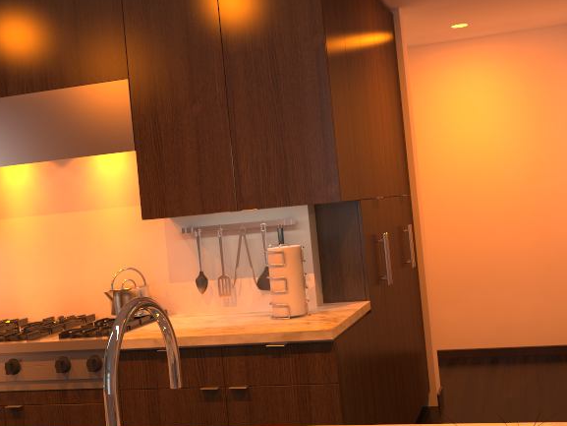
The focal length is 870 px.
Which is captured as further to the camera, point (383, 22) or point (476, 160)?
point (476, 160)

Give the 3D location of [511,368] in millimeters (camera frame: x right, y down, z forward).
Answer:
(1713, 1166, 6665)

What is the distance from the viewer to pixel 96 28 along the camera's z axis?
3.81 m

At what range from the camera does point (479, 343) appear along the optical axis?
23.6ft

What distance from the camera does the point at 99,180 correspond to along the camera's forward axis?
13.7 ft

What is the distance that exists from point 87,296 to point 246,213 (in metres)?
0.90

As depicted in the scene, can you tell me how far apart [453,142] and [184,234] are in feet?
12.1

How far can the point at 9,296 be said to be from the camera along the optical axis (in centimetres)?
432

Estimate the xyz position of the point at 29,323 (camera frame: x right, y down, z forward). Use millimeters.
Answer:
(-1180, 512, 4034)

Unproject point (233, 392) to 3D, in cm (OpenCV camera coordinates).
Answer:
(-19, 68, 333)

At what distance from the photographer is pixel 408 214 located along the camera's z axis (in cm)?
547

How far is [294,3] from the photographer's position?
3569 millimetres

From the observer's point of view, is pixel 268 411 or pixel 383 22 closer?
pixel 268 411

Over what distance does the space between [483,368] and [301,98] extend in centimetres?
387

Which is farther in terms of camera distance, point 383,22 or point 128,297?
point 383,22

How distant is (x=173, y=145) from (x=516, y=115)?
4.09m

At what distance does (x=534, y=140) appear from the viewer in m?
7.02

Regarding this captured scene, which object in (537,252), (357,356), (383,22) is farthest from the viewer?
(537,252)

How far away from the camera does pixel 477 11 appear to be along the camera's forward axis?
6.05 meters

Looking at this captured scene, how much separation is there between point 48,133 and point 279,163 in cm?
109

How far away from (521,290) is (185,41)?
4322 millimetres

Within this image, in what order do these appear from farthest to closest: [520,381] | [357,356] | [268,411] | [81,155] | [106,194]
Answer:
1. [520,381]
2. [106,194]
3. [81,155]
4. [357,356]
5. [268,411]

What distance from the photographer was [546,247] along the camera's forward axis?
702 cm
